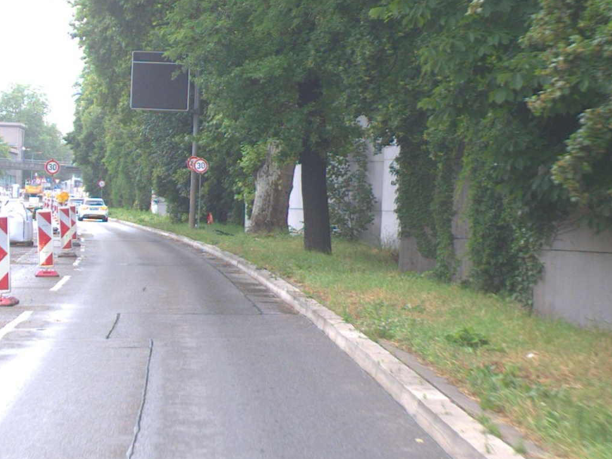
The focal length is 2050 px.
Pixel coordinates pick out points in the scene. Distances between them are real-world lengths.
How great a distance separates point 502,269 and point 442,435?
67.5 ft

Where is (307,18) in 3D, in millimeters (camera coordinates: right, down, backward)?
(28, -4995, -48867)

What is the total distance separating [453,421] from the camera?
513 inches

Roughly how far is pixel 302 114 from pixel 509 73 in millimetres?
23936

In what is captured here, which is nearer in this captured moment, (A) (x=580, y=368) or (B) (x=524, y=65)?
(A) (x=580, y=368)

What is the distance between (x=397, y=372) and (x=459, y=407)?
271cm

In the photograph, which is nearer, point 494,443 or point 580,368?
point 494,443

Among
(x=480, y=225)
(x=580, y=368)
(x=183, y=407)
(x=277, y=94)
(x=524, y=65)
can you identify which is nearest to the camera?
(x=183, y=407)

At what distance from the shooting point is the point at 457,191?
117ft

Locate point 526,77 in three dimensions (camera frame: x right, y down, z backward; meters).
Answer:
(2.34, -1.60, -21.86)

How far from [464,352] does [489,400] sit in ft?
11.5

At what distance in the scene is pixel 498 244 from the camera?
111ft

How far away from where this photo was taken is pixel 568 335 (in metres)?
20.5

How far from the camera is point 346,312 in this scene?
24.7m

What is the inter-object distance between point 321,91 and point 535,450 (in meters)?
39.4

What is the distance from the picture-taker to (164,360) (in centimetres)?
1908

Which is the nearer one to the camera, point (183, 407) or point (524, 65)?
point (183, 407)

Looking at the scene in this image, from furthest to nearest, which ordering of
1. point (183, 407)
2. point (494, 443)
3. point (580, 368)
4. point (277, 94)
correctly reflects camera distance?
point (277, 94)
point (580, 368)
point (183, 407)
point (494, 443)

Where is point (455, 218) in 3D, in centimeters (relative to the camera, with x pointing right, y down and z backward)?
(315, -23, -4340)

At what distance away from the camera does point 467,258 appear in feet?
128

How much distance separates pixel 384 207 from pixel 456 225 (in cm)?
1976

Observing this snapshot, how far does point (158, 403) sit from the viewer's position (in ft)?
49.7

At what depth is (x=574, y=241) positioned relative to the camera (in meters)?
25.5
